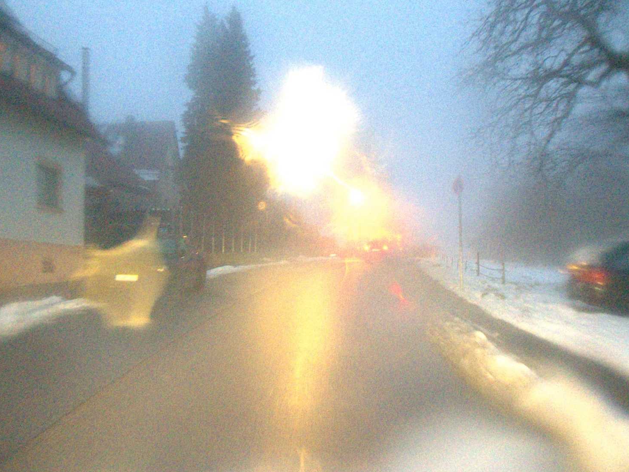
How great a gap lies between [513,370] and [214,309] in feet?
26.3

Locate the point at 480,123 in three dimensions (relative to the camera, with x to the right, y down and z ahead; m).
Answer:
(3.25, -2.11, 13.64)

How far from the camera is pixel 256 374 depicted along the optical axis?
24.2 ft

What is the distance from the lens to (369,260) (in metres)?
47.2

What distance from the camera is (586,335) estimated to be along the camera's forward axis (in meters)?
8.71

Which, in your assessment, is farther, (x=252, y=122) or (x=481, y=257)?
(x=252, y=122)

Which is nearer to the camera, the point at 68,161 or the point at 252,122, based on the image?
the point at 68,161

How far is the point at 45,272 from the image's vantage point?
19.1 metres

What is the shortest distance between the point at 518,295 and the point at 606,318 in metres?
4.00

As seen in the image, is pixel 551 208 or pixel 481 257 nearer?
pixel 551 208

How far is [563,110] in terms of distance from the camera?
1524cm

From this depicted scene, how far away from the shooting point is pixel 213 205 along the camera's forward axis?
4255 cm

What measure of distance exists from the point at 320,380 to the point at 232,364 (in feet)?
4.62

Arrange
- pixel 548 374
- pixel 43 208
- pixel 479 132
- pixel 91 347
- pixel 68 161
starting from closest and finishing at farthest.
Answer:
pixel 548 374, pixel 91 347, pixel 479 132, pixel 43 208, pixel 68 161

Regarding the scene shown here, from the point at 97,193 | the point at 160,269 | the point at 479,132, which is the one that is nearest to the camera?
the point at 479,132

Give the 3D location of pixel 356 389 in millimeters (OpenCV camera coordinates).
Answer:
(410, 1438, 6816)

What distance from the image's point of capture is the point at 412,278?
20084 millimetres

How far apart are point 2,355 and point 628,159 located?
15.7 metres

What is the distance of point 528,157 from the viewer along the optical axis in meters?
13.6

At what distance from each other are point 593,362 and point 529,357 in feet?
2.26

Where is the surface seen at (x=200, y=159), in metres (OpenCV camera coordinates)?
(-7.10, -4.55, 42.74)

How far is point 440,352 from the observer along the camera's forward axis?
8695 millimetres

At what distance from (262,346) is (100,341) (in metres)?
2.27
